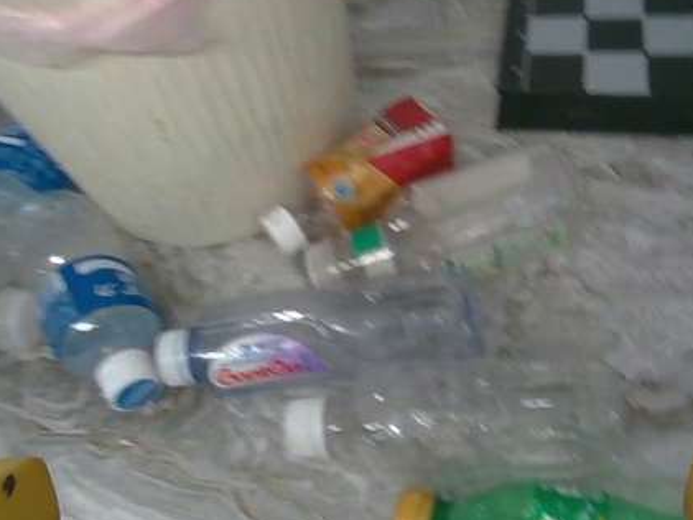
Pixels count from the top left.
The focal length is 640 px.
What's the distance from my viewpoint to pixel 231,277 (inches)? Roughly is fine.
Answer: 17
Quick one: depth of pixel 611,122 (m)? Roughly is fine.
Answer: 0.44
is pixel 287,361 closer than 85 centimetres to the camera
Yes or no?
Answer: Yes.
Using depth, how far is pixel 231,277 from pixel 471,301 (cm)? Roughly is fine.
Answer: 17
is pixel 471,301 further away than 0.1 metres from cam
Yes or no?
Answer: Yes.
